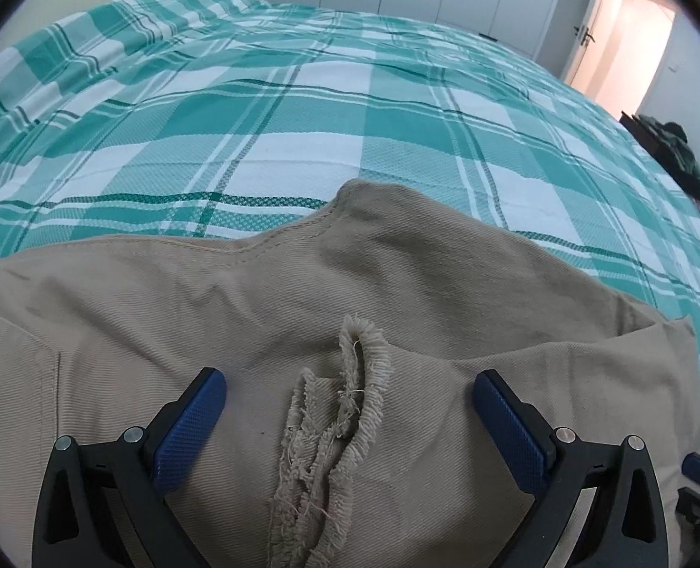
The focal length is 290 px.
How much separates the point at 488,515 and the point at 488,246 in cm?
11.0

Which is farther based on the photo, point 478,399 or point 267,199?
point 267,199

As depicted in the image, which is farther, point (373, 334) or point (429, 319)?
point (429, 319)

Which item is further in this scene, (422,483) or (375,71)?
(375,71)

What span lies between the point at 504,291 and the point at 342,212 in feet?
0.262

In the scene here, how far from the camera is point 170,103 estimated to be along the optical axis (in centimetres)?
21.7

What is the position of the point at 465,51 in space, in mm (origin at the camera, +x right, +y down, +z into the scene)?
(307, -624, 557)

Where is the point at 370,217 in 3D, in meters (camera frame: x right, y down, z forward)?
(0.009, -0.028, 0.121)

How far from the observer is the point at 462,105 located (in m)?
0.274

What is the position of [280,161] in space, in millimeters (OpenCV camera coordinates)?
(-44, -78, 174)

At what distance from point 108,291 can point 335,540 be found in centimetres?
13.0

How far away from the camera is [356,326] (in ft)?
0.317

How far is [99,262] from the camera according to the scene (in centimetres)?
10.1

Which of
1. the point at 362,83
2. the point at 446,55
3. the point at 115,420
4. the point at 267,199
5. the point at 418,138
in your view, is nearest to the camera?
the point at 115,420

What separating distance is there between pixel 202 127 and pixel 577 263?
0.996ft

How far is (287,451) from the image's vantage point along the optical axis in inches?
3.21

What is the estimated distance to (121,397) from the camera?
0.078 metres

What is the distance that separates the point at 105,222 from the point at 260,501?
171 millimetres

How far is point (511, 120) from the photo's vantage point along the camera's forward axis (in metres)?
0.281

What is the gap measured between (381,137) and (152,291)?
18.7 cm

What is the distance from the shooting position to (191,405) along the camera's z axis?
0.074m

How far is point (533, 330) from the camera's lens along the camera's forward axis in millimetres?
116

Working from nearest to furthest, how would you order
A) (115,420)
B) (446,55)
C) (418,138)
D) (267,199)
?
(115,420), (267,199), (418,138), (446,55)
